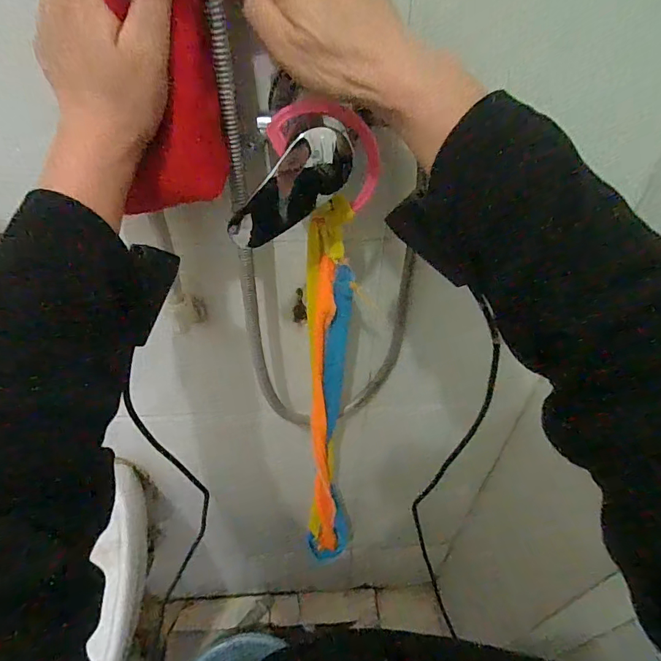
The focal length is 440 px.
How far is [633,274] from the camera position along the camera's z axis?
0.25 metres

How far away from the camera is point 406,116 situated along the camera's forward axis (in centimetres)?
24.5

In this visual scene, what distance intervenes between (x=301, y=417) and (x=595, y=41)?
55.9 cm

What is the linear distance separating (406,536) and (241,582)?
19.95 inches

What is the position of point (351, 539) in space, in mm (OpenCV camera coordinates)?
(53, 542, 1146)

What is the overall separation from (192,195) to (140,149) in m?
0.05

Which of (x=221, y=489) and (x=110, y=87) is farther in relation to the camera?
(x=221, y=489)

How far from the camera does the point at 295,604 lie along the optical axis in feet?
4.01

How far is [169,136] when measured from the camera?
0.923 feet

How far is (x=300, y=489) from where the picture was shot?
0.81 m

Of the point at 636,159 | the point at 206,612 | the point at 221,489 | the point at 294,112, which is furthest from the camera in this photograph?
the point at 206,612

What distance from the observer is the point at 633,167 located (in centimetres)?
46.1

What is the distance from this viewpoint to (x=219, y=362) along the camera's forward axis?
0.60 m

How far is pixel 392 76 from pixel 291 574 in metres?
1.29

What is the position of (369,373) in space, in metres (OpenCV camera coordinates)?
(0.054, 0.060, 0.615)

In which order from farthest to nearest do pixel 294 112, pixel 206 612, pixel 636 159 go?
pixel 206 612 → pixel 636 159 → pixel 294 112

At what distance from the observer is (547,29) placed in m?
0.54

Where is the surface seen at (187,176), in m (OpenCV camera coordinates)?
(-0.097, -0.104, 0.300)

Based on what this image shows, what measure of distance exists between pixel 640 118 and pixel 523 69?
0.19 meters

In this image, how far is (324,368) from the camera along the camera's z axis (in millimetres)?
486

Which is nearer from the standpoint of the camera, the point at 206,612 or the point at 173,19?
the point at 173,19

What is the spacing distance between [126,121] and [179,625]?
1394mm

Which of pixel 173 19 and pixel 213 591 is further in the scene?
pixel 213 591
